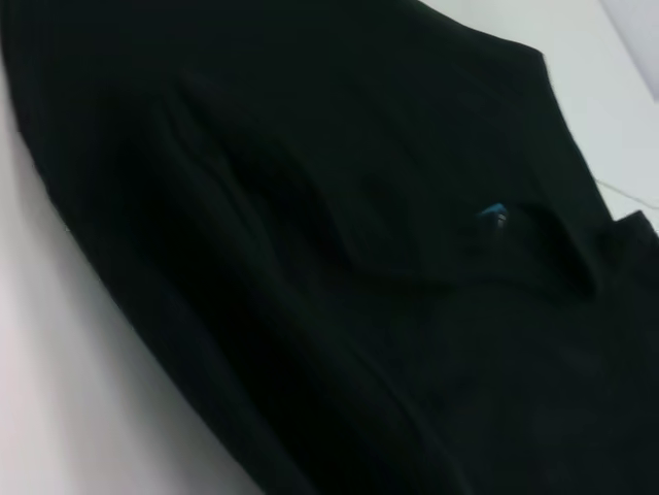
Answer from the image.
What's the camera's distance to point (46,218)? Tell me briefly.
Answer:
From where the picture was taken, point (46,218) is about 20.9 centimeters away.
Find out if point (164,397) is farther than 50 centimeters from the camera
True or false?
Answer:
False
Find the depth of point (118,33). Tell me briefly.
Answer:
The z-distance from the camera to point (118,33) is 26.8 centimeters.
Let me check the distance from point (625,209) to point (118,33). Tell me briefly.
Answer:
The Euclidean distance from point (625,209) to point (118,33) measures 50.2 centimeters.
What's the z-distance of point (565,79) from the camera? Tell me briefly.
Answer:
From where the picture was taken, point (565,79) is about 67.4 centimeters away.
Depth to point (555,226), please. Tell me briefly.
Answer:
Looking through the camera, point (555,226) is about 44.6 centimeters away.
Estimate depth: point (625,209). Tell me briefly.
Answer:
Seen from the camera, point (625,209) lies at a depth of 60.0 centimeters.
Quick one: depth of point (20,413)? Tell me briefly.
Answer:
Point (20,413) has a depth from the camera of 17.5 centimeters.
